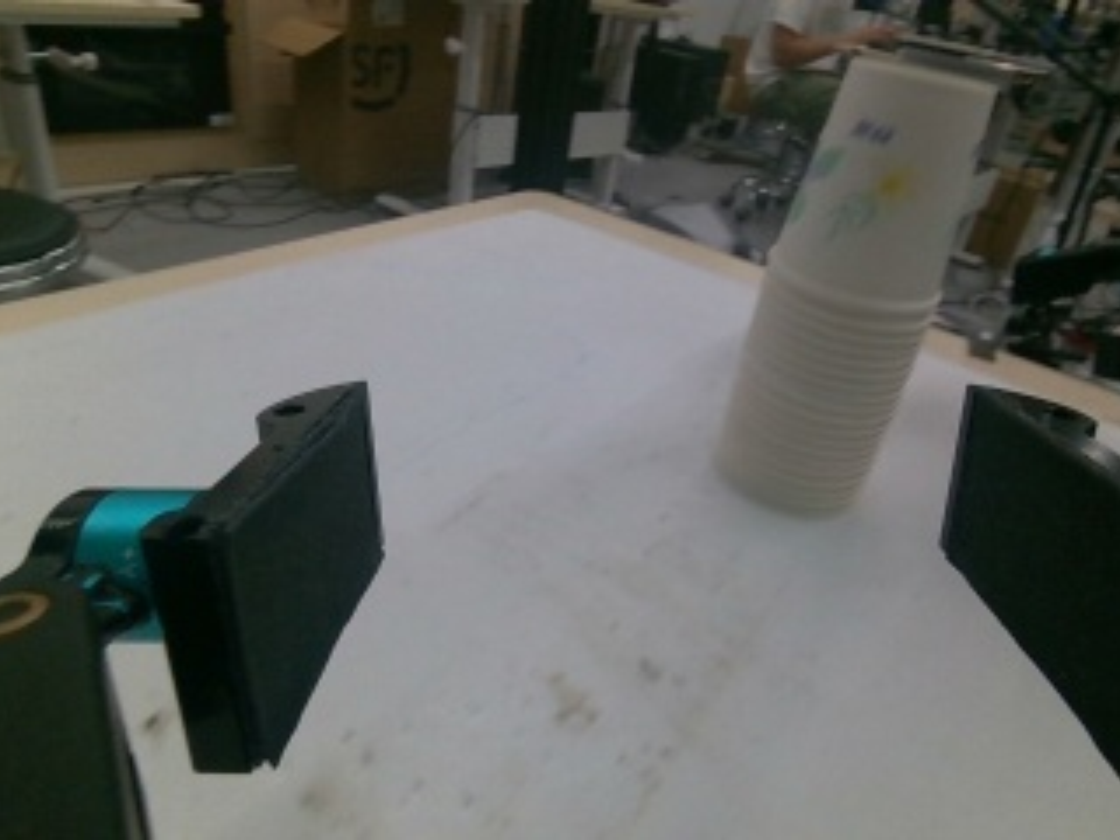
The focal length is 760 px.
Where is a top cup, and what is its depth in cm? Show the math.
Position in the image: (866, 239)
Opposite edges: (848, 297), (921, 67)
Span in pixels = sqrt((921 - 848)^2 + (297 - 67)^2) = 241 px
Physical span: about 8.2 cm
Depth = focal length * physical span / span in pixels = 760 * 8.2 / 241 = 25.9 cm
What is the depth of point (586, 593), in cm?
27.8
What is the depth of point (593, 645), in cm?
25.7
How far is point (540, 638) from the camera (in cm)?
25.6
